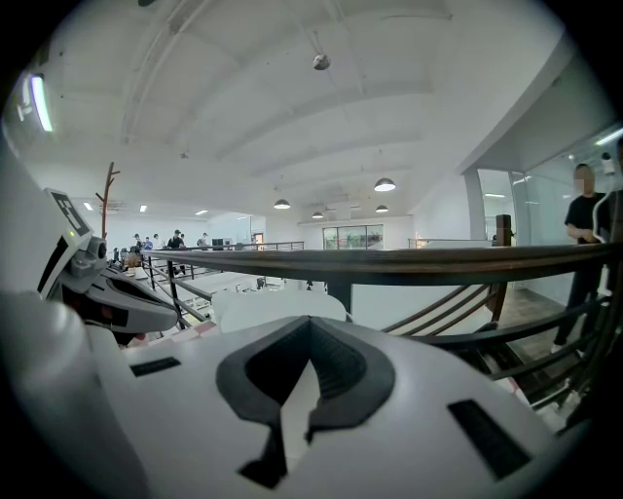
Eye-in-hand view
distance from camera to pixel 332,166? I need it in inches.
Approx. 161.0 inches.

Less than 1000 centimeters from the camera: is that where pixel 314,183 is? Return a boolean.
True

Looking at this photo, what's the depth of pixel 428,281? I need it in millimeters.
Approx. 249 millimeters.

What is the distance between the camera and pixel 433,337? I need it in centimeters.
Approx. 26.9 centimeters.

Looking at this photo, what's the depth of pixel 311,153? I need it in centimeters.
Approx. 357.1 centimeters.

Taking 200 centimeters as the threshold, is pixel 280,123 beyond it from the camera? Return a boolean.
True

